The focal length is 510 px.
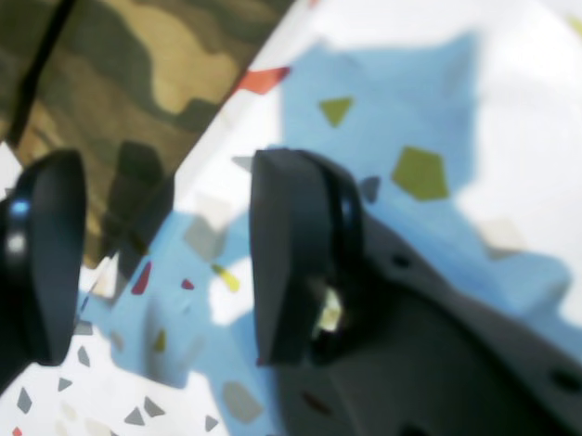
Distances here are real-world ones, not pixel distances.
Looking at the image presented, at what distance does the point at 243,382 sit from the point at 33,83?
0.12 meters

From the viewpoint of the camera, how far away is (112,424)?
0.17 m

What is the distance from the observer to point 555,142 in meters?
0.11

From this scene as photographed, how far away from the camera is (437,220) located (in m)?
0.12

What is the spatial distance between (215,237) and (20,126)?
0.286ft

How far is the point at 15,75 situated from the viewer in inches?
6.02

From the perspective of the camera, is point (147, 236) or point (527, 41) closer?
point (527, 41)

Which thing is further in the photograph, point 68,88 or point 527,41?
point 68,88

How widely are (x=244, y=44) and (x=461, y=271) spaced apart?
74 millimetres

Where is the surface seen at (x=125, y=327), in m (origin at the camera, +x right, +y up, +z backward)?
(-0.056, -0.037, -0.163)

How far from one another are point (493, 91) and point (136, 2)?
0.09 meters

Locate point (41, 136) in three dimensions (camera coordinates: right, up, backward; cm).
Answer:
(-8.6, 2.8, -16.2)

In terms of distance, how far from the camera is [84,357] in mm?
175

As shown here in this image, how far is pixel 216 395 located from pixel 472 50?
11.3 centimetres

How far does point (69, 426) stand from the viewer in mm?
187

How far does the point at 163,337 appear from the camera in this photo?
0.514 ft

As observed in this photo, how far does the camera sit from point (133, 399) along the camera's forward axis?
6.62 inches

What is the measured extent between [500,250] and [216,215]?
2.67 inches

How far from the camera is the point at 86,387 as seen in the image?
0.581 ft

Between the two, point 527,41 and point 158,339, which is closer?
point 527,41

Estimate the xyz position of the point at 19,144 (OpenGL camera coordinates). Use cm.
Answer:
(-9.8, 2.7, -16.7)
